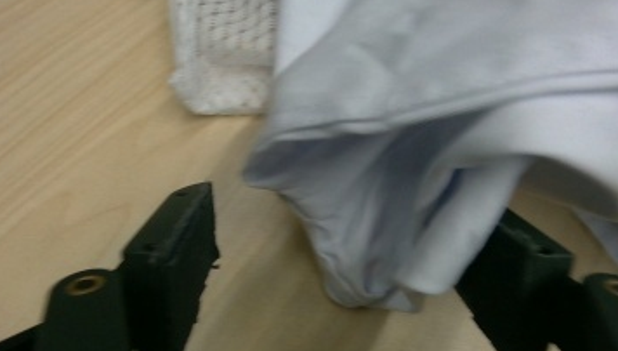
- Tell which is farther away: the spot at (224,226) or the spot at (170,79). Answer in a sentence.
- Of the spot at (224,226) and the spot at (170,79), the more distant from the viewpoint is the spot at (170,79).
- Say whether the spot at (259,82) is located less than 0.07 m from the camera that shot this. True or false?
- false
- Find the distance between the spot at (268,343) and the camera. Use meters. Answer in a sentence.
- In camera coordinates, the spot at (268,343) has a depth of 0.12 m.
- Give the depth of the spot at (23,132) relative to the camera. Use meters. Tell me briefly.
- The camera depth at the spot at (23,132) is 0.14 m.
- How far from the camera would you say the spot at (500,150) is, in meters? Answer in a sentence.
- The spot at (500,150) lies at roughly 0.06 m from the camera.
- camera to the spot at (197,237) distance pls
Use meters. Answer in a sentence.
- The picture puts the spot at (197,237) at a depth of 0.08 m.
